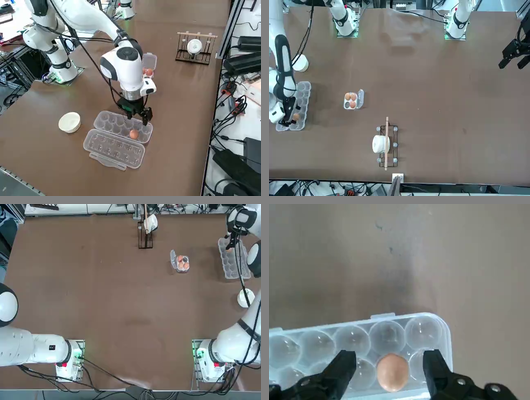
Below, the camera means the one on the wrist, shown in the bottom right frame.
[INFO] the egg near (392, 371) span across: 43mm
